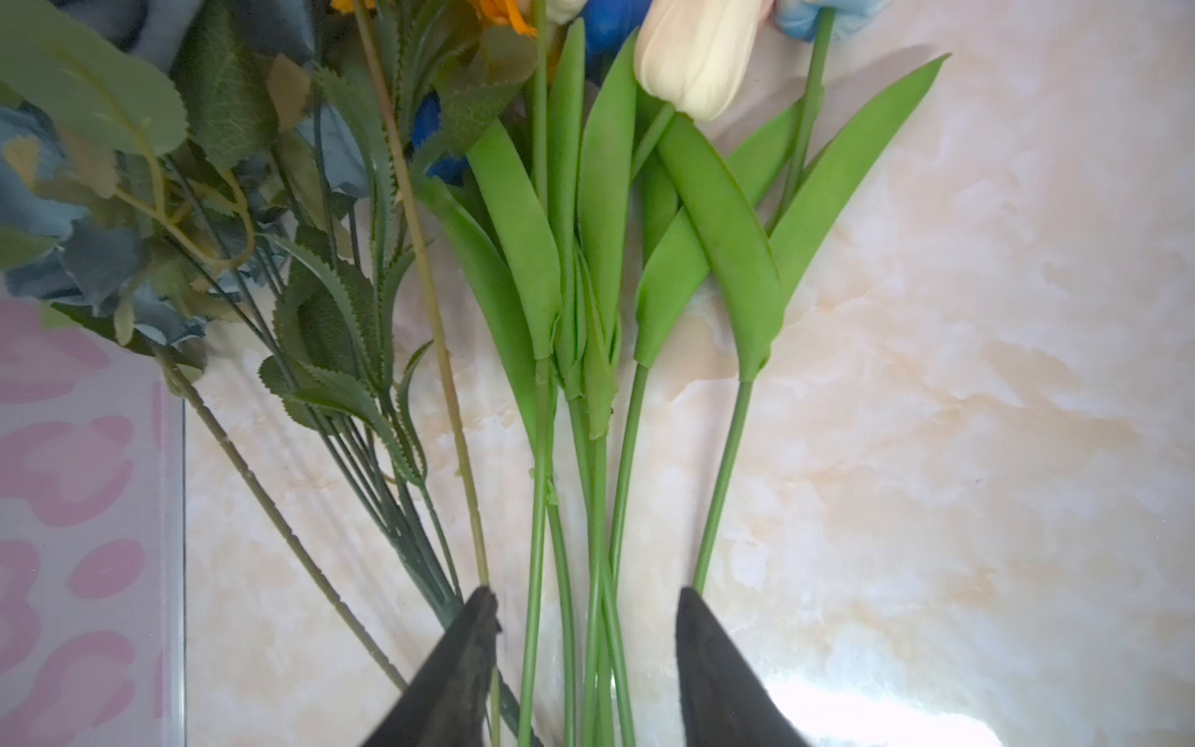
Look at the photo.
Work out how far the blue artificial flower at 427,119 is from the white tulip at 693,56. 3.1 inches
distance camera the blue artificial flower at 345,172 6.0 inches
